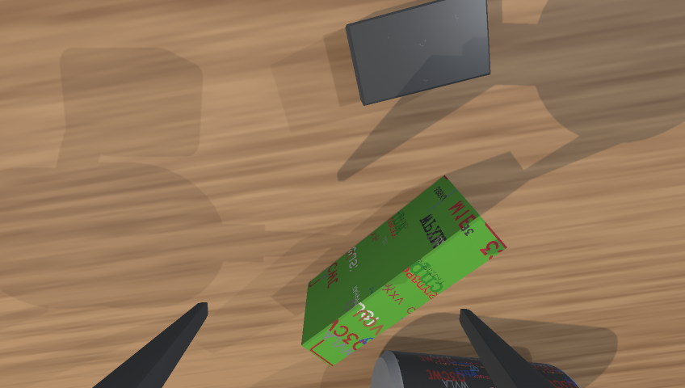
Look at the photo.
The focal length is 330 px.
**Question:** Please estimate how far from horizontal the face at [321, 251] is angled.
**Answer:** 0 deg

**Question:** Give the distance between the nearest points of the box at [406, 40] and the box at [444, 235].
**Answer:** 0.045 metres

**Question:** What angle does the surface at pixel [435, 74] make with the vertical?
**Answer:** 90 deg

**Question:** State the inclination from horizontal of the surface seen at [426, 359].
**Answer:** 62 deg

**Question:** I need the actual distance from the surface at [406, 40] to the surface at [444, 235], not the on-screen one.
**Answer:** 0.075 metres

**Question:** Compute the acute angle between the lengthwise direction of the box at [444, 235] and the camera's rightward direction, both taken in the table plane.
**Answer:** 43 deg

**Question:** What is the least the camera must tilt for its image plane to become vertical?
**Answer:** 66 deg

